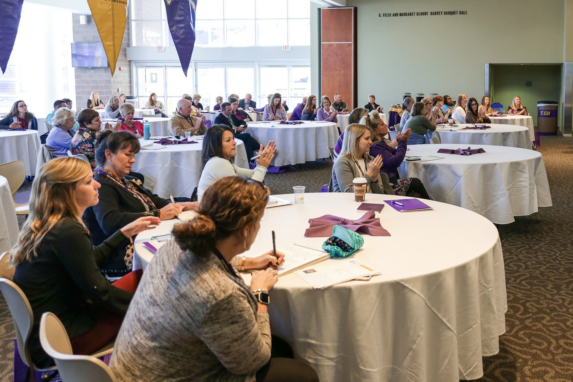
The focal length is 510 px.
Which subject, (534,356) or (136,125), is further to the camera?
(136,125)

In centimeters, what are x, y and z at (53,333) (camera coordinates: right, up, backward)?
(-70, -43, -153)

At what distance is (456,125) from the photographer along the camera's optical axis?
30.9ft

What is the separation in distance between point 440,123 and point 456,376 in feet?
27.0

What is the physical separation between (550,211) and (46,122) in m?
10.0

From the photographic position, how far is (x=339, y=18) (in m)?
16.2

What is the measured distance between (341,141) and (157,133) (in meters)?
6.08

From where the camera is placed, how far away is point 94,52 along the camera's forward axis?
56.2 feet

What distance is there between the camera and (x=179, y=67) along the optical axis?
62.5 ft

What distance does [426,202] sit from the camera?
328cm

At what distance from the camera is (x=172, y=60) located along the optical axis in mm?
18906

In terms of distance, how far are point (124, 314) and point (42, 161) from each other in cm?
458

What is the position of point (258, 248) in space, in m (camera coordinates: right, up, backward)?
(-0.13, -0.27, -2.39)

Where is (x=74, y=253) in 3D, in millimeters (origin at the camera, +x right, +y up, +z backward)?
(-795, -235, -1914)

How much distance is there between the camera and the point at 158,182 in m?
5.88

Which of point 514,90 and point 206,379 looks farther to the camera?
point 514,90

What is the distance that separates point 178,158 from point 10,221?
7.51 feet

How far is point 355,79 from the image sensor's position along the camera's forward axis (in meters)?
16.6

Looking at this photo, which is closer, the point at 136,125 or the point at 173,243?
the point at 173,243

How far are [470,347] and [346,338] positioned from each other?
581mm

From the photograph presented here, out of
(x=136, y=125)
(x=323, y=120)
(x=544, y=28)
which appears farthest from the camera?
(x=544, y=28)

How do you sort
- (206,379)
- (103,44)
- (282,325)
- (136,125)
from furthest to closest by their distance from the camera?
(136,125) > (103,44) > (282,325) > (206,379)

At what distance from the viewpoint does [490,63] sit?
15.8 metres
